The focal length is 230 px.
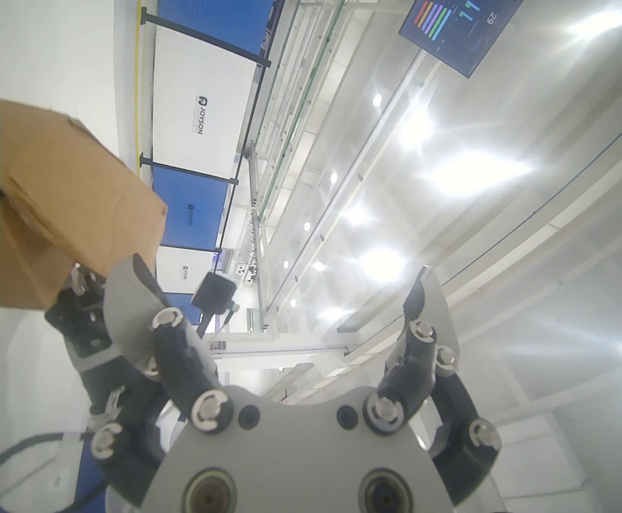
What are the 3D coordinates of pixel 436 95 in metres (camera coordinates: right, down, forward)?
(2.216, -2.659, 3.689)

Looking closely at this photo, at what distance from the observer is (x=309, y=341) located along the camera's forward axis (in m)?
6.917

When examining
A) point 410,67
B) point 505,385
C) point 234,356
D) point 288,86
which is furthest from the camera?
point 234,356

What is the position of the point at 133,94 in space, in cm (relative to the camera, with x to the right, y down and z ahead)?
(-163.2, -156.9, 212.1)

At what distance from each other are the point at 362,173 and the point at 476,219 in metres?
2.282

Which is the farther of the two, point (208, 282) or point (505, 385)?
point (505, 385)

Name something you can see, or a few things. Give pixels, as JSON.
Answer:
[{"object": "carton", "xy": [73, 194]}]

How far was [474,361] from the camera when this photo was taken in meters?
4.461

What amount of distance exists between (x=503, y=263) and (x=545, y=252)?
2.101 ft

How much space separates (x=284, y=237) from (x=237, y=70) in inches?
200.29

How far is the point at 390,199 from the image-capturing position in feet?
15.900

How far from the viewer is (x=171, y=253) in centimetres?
388.4

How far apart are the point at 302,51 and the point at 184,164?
3.888 metres

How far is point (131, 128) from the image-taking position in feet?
7.380

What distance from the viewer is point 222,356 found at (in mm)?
5800

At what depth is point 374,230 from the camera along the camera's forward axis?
17.548 ft

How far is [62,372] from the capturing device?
298 millimetres

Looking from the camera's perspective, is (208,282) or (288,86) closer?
(208,282)
